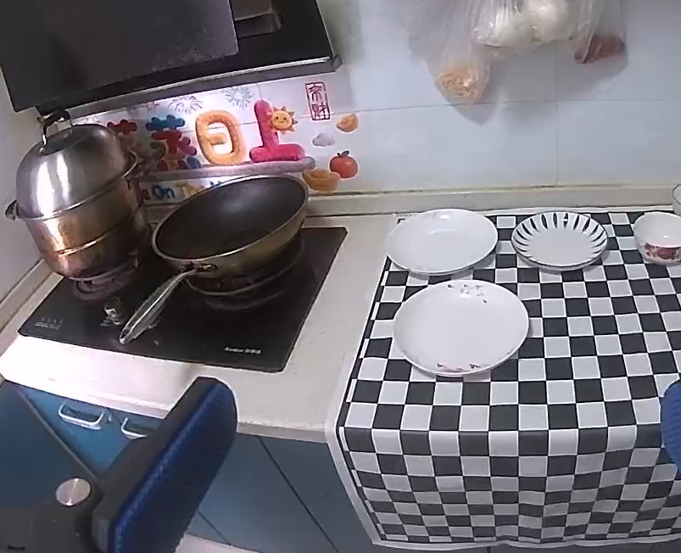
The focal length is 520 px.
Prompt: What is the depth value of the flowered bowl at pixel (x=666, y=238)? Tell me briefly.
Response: About 0.822 metres from the camera.

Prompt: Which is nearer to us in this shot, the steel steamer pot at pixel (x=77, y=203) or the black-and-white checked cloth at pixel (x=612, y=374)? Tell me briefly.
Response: The black-and-white checked cloth sits closer.

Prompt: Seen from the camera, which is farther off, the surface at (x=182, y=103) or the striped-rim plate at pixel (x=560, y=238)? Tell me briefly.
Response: the surface at (x=182, y=103)

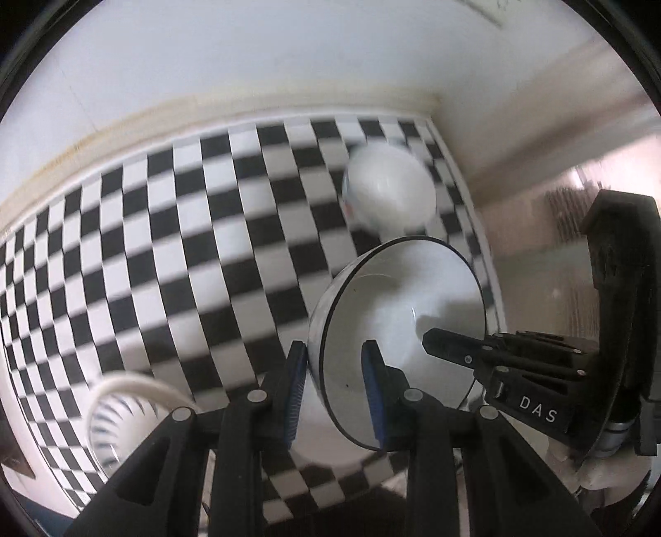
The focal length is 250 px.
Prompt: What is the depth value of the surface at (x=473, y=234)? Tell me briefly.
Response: About 0.399 metres from the camera.

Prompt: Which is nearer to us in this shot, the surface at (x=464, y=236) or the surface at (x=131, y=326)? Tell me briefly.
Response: The surface at (x=131, y=326) sits closer.

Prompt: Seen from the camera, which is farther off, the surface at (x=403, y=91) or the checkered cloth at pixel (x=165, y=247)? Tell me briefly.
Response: the surface at (x=403, y=91)

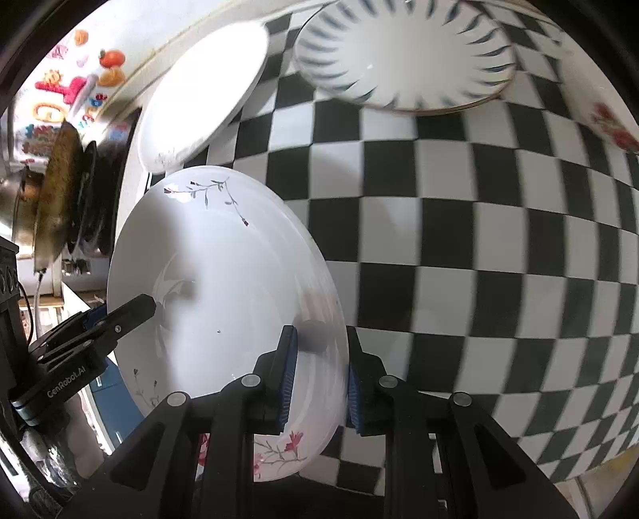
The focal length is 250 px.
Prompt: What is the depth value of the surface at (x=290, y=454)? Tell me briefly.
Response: About 0.101 metres from the camera.

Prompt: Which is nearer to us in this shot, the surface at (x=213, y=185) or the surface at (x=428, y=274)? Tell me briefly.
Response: The surface at (x=213, y=185) sits closer.

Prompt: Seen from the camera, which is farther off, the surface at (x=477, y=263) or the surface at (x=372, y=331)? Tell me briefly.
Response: the surface at (x=372, y=331)

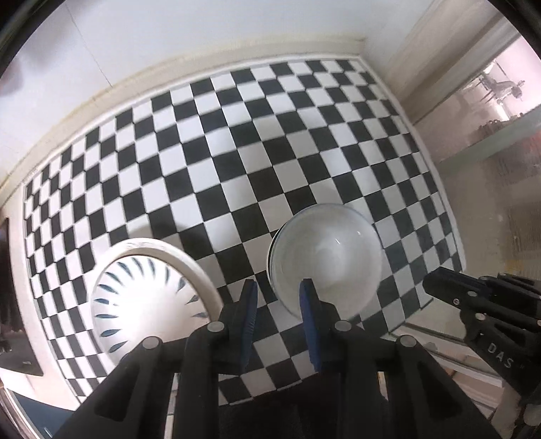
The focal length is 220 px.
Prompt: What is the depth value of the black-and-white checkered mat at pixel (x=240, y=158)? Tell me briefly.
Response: About 0.307 metres from the camera.

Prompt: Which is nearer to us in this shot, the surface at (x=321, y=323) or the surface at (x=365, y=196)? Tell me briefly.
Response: The surface at (x=321, y=323) sits closer.

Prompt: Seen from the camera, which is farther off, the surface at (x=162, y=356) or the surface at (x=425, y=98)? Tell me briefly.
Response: the surface at (x=425, y=98)

